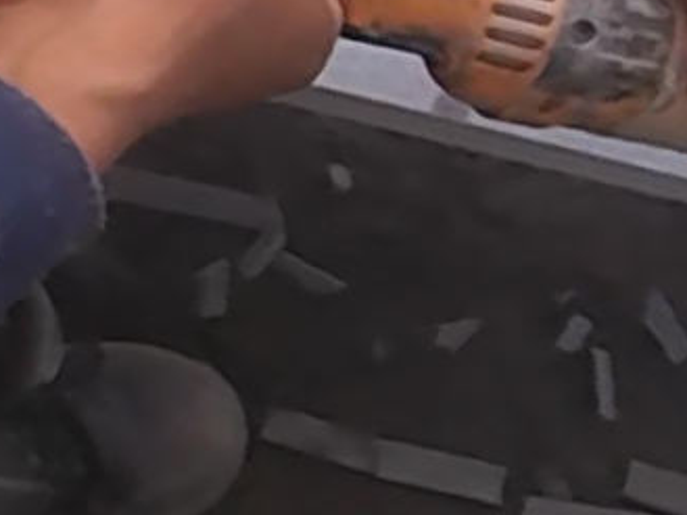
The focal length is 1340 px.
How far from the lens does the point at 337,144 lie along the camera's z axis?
80.1cm

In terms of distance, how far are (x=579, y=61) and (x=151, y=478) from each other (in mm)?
312

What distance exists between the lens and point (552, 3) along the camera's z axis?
16.69 inches

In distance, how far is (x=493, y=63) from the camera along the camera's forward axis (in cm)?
43.0

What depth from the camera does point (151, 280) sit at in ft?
2.39

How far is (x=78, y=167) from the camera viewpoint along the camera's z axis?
31.7 centimetres

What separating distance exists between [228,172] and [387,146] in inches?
3.93

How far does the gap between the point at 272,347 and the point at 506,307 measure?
0.441 feet

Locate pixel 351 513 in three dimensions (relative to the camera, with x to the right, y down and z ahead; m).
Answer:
(0.004, 0.133, 0.694)

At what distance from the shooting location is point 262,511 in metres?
0.69

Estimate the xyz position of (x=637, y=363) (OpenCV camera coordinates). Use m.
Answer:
(0.162, 0.059, 0.756)

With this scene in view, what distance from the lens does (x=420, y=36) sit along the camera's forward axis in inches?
17.12

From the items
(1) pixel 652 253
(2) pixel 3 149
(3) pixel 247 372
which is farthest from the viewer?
(1) pixel 652 253

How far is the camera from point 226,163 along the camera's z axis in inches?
30.84

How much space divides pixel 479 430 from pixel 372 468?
0.197ft

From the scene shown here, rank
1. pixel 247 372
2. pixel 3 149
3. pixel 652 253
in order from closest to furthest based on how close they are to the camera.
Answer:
pixel 3 149, pixel 247 372, pixel 652 253

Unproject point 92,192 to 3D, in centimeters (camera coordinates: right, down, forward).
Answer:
(-6.0, -1.6, 32.1)

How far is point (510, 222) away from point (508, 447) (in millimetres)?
150

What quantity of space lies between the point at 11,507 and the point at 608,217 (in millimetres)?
406

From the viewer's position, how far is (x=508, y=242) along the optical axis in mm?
790

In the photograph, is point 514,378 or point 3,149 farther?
point 514,378
